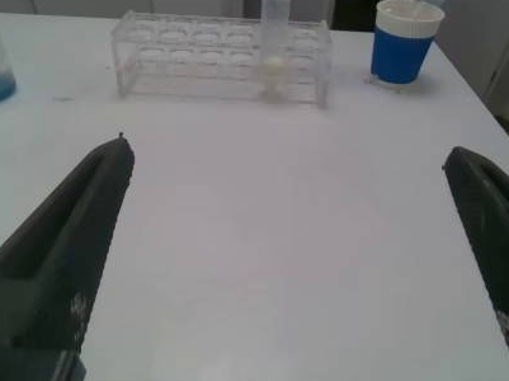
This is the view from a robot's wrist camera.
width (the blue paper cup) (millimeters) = 62
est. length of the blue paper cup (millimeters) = 100
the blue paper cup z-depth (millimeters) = 498
